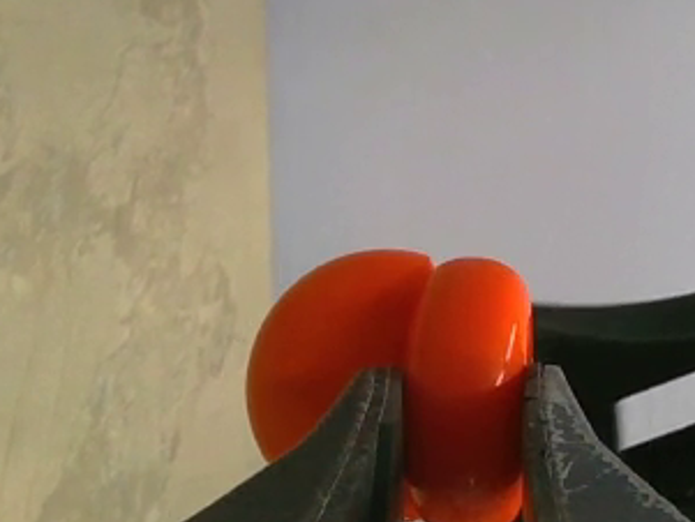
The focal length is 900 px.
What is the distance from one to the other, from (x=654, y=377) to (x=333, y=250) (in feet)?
1.551

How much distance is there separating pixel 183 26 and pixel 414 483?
438 millimetres

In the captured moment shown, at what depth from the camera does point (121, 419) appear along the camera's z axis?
1.599ft

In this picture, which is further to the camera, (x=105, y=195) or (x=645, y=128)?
(x=645, y=128)

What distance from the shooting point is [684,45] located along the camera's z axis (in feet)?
2.022

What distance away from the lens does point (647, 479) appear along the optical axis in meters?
0.250

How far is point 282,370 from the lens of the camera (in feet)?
0.534

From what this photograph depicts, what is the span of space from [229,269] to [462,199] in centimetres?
18.1

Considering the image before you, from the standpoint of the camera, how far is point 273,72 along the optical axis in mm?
682

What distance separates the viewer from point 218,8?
0.576 m

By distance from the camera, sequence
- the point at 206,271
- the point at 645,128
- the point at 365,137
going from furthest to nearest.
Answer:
1. the point at 365,137
2. the point at 645,128
3. the point at 206,271

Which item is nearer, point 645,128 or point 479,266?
point 479,266

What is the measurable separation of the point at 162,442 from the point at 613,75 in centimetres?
39.1

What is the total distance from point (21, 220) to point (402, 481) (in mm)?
307

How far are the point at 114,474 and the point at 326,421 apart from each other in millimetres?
393

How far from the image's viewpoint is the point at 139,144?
1.609 feet

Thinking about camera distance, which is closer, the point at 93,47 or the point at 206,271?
the point at 93,47

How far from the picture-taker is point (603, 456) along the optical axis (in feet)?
0.328

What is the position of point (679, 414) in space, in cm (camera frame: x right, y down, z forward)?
(25.7, 12.0, 66.9)

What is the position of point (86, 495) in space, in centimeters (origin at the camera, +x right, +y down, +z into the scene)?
(-12.2, 11.2, 45.9)

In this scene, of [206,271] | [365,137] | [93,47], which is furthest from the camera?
[365,137]

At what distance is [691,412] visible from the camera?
66.6 centimetres

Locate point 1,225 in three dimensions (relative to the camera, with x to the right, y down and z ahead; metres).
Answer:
(-0.135, -0.015, 0.385)
